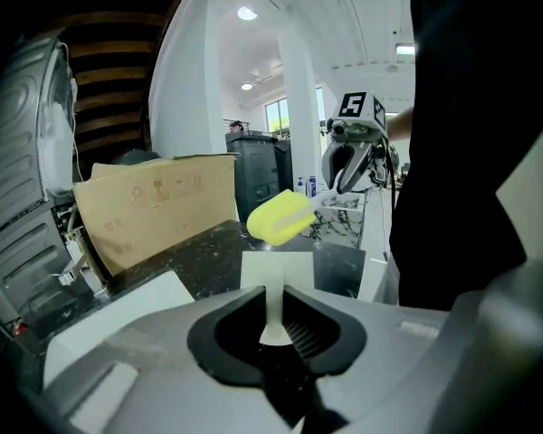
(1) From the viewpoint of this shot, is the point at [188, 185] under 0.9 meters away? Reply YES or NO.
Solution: YES.
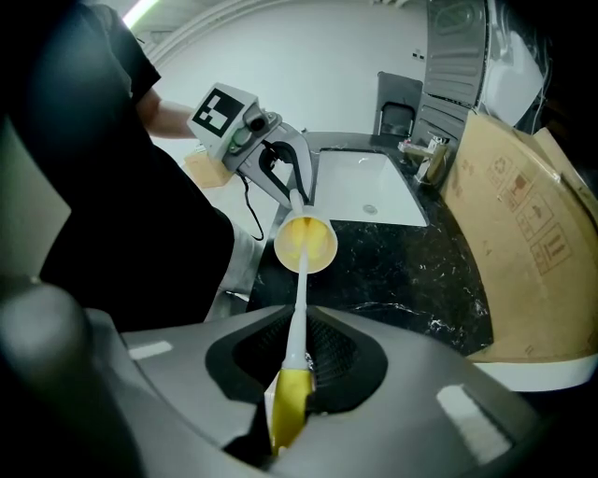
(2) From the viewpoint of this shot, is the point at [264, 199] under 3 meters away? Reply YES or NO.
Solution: YES.
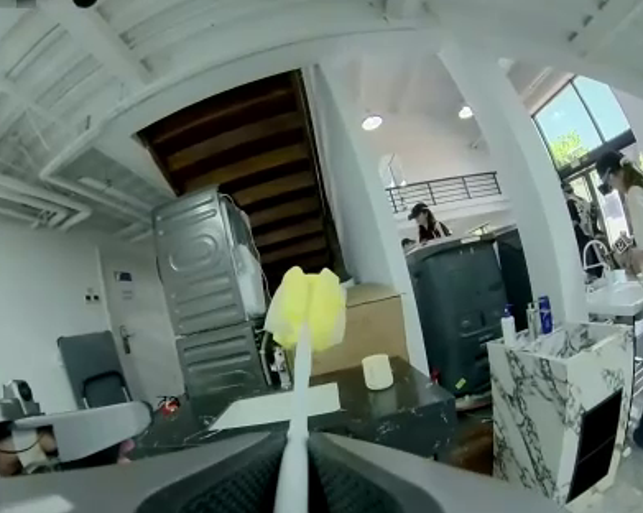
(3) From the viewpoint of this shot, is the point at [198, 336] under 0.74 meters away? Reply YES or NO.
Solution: NO.
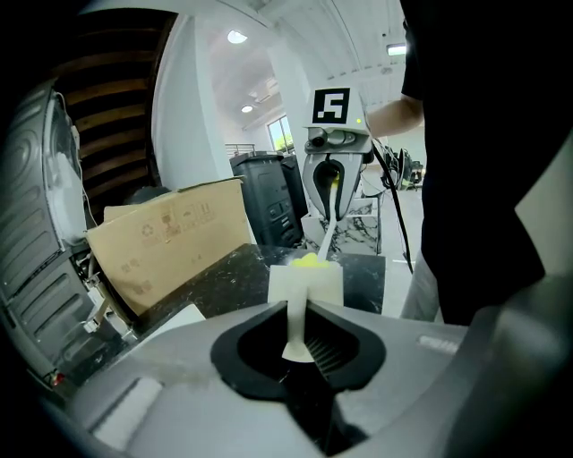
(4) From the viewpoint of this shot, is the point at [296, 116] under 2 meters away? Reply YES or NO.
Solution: YES.
